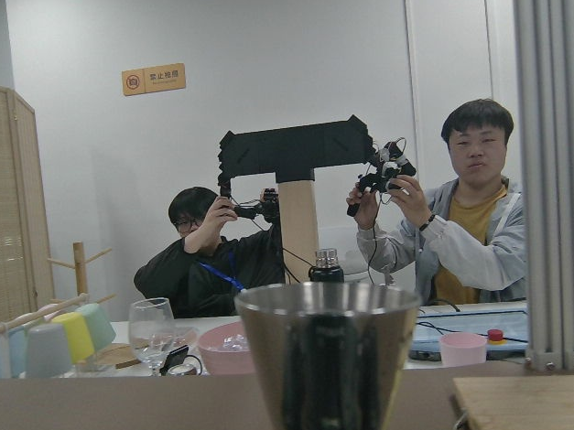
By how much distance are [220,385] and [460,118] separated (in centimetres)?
104.0

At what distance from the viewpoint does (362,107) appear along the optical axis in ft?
7.943

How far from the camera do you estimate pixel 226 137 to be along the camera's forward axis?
1215 mm

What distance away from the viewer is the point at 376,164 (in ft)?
3.899

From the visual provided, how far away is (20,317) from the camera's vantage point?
0.781m

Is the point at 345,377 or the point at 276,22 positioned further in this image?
the point at 276,22

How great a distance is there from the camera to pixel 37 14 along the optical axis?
2.662 metres

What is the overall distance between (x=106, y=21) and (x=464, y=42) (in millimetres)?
2097

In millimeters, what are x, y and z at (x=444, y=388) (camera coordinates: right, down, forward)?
(187, 207, 504)

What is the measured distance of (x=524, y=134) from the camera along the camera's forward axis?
515mm

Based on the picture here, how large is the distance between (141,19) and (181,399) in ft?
8.464

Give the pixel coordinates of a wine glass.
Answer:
[151,327]

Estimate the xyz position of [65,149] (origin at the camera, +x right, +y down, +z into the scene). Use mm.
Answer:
(-1382, -408, 2661)

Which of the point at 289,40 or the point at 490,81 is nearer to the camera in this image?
the point at 490,81

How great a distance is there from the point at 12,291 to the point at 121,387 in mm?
1472

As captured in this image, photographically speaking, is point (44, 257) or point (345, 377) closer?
point (345, 377)

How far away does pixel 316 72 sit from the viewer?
2452 mm

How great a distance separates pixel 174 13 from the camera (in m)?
2.544
